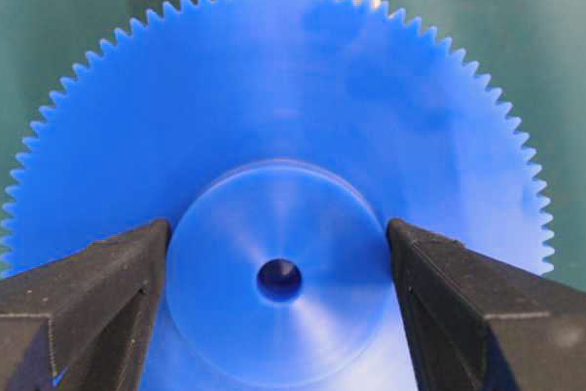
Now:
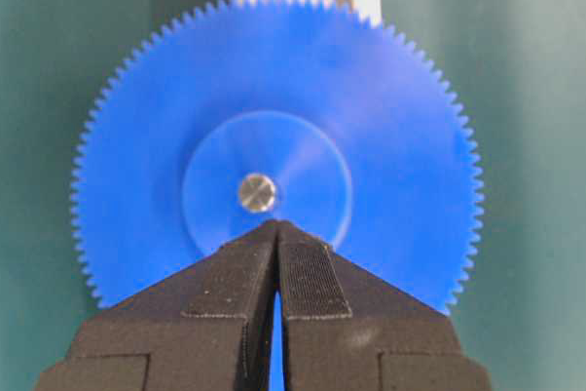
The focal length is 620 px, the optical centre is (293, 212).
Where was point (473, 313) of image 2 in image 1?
hidden
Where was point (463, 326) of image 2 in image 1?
hidden
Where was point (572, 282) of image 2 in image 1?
out of view
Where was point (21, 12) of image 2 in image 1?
out of view
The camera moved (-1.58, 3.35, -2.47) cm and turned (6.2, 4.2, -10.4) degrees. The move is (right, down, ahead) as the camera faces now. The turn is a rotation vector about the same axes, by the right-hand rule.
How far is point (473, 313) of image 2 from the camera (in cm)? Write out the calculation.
Same point in image 1: hidden, so can't triangulate
Estimated depth ≈ 27.6 cm
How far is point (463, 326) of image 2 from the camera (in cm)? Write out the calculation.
Same point in image 1: hidden, so can't triangulate
Estimated depth ≈ 27.7 cm
